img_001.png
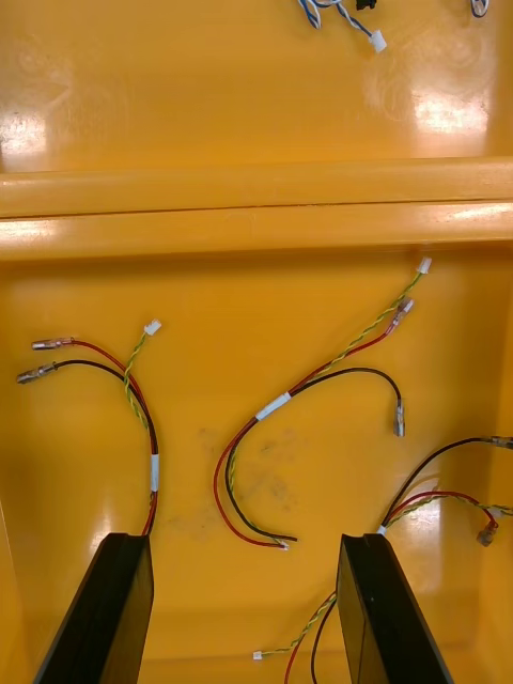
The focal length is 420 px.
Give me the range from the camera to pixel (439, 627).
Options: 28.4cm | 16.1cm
28.4cm
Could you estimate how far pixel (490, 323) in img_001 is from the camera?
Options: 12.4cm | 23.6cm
23.6cm
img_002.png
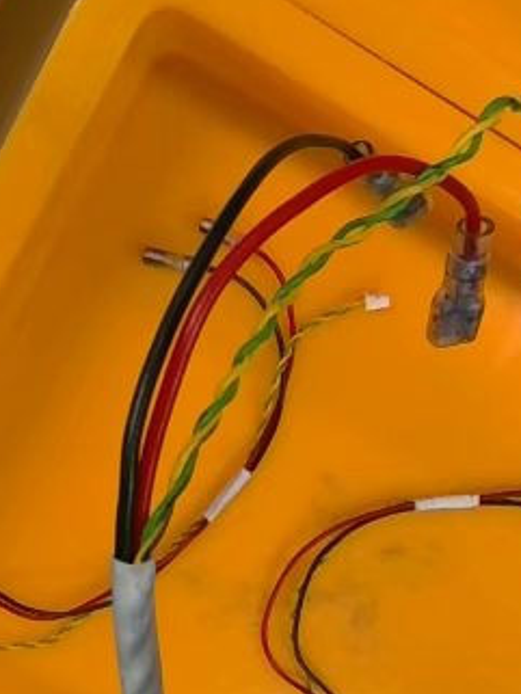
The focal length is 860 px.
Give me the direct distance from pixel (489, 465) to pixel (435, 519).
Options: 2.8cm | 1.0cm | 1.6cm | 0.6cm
2.8cm
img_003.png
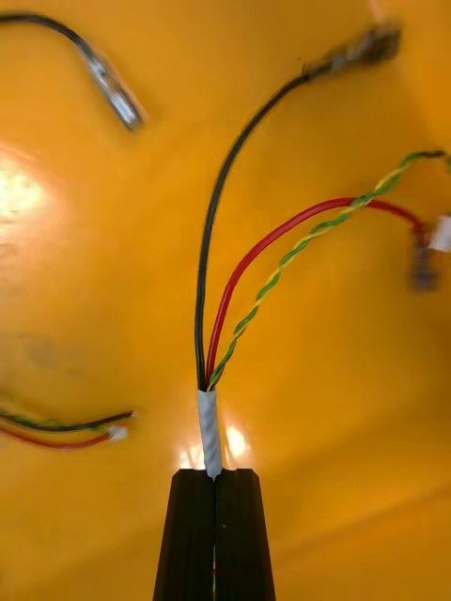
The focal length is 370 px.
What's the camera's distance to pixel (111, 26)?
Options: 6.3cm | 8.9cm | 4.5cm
8.9cm
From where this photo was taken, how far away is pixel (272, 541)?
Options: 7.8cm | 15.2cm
15.2cm
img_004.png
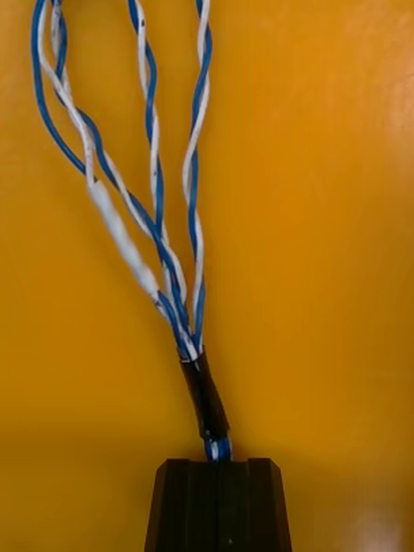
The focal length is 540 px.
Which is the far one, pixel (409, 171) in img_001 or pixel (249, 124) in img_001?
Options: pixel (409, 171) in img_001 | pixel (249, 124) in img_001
pixel (249, 124) in img_001
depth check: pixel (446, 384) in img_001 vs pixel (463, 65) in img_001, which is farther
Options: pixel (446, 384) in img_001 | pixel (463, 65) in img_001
pixel (446, 384) in img_001
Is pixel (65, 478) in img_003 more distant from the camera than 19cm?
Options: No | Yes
No
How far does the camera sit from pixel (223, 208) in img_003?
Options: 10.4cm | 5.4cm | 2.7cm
10.4cm
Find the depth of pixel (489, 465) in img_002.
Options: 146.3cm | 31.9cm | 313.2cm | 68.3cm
31.9cm
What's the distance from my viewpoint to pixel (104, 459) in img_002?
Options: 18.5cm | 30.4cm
30.4cm
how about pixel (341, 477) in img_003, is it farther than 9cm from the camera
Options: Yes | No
Yes
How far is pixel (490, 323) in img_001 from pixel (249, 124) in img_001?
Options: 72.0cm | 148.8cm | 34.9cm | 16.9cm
16.9cm
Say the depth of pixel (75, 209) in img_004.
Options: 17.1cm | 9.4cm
9.4cm
